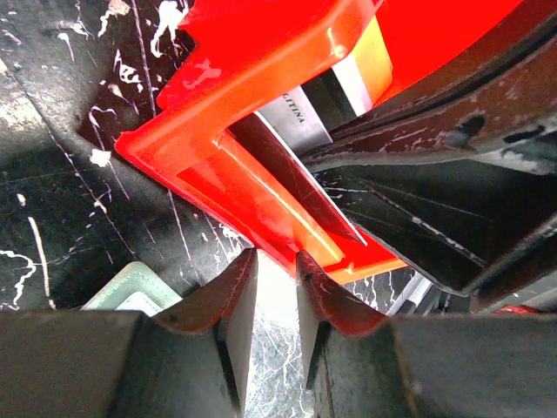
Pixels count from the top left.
> is pixel (x=520, y=17) closer than 180 millimetres to the camera
Yes
> Which is closest to the camera between pixel (x=101, y=137) and pixel (x=452, y=37)?
Pixel (x=101, y=137)
> Check whether the distance from the camera to pixel (x=312, y=150) is below 310 millimetres.
Yes
